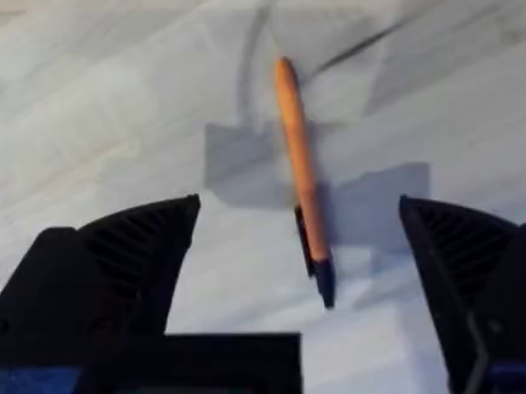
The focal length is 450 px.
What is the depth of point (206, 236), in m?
0.28
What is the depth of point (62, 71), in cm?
26.1
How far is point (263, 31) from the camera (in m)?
0.24
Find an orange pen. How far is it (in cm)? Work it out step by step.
Pixel: (291, 108)
Edges: (280, 59), (327, 307)
Size in pixels = √((327 − 280)² + (307 − 59)²) = 252 px
Physical size ≈ 14.7 cm
Depth = focal length × physical size / size in pixels = 450 × 14.7 / 252 = 26.2 cm
